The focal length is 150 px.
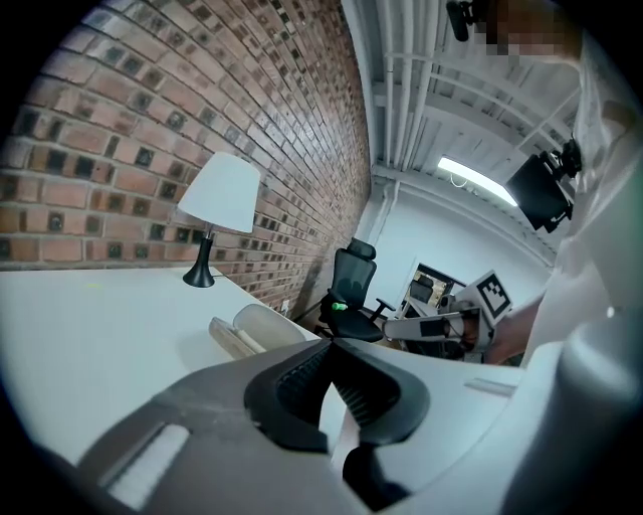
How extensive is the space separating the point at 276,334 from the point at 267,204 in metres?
0.602

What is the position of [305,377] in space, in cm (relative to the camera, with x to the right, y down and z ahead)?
(-1.1, 6.6, 7.3)

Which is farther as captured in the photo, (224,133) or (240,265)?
(240,265)

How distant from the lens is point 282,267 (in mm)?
1029

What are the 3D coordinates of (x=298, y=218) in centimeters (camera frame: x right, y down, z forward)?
(-17.8, -28.3, 97.6)

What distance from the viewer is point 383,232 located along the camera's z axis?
2.876 meters

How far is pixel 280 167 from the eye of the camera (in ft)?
2.095

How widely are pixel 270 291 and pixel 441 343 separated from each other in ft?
3.280

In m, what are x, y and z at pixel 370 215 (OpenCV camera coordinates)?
(0.903, -0.932, 2.955)

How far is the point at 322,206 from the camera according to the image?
120.6 centimetres

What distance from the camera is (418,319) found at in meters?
0.169

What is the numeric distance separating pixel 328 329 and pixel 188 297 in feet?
5.137

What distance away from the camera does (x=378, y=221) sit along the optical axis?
109.44 inches

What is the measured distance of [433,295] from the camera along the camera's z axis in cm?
284.3

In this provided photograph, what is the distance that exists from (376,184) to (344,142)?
2.087 meters

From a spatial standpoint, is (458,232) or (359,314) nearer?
(359,314)

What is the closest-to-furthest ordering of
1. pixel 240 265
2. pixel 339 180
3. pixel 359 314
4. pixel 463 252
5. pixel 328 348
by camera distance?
pixel 328 348, pixel 240 265, pixel 339 180, pixel 359 314, pixel 463 252

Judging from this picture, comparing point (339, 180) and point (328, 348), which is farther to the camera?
point (339, 180)

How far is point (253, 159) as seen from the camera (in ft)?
1.618

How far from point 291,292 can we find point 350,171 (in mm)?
1346

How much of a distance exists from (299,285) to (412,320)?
1324 mm

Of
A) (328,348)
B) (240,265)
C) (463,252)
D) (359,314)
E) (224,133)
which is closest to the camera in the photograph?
(328,348)

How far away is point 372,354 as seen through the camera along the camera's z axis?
0.258 feet
